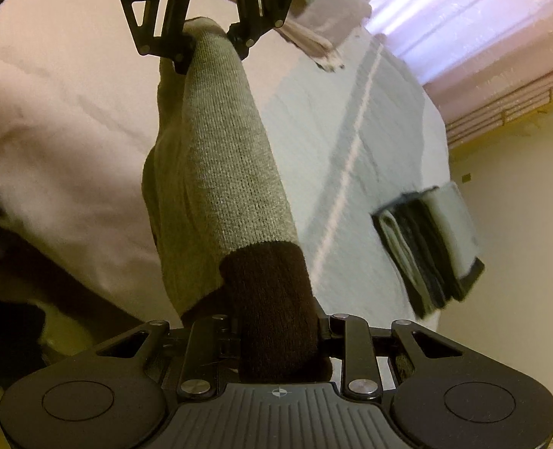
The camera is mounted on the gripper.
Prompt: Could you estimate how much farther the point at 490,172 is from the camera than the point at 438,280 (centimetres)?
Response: Approx. 106.1 centimetres.

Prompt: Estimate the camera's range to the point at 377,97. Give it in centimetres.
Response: Approx. 97.4 centimetres.

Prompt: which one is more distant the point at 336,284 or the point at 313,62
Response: The point at 313,62.

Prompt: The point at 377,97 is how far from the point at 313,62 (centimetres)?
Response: Approx. 29.2 centimetres.

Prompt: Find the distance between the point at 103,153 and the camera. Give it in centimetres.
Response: Approx. 42.4 centimetres.

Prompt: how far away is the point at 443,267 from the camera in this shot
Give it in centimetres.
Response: Approx. 63.8 centimetres.

